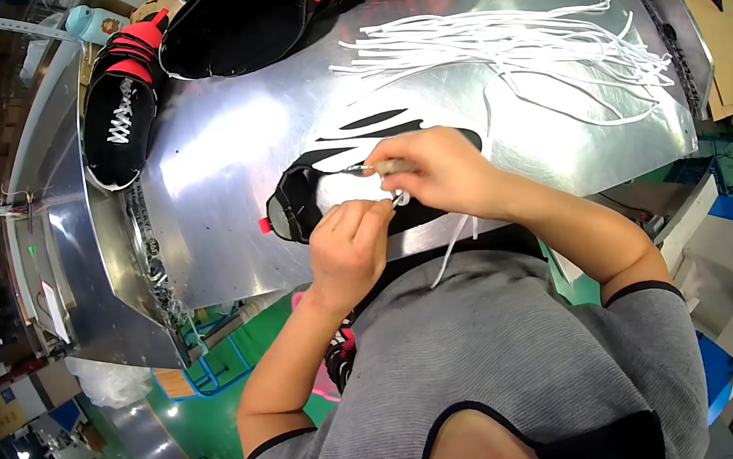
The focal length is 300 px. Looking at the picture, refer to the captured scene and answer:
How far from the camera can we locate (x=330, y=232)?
28.1 cm

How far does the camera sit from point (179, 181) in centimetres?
43.0

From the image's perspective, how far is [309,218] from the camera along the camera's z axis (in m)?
0.345

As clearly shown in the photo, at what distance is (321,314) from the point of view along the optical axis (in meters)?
0.310

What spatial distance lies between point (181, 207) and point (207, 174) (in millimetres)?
87

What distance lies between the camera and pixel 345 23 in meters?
0.334

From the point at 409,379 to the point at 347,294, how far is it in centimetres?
11.3

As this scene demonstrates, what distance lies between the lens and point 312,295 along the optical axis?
1.026ft

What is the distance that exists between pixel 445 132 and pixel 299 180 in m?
0.195

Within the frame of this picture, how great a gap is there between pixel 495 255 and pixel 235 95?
1.501 feet

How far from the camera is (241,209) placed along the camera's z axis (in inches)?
16.29

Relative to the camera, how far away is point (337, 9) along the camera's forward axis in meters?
0.328

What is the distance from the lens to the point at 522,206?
22.6cm

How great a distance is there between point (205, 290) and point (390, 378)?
38.2 centimetres

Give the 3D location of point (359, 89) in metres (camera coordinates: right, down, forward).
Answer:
(-0.008, -0.174, 0.342)

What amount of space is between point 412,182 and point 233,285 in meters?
0.337

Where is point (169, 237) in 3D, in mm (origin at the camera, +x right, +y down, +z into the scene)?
(-356, 16, 455)

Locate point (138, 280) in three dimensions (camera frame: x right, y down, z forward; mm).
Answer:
(-440, 102, 446)
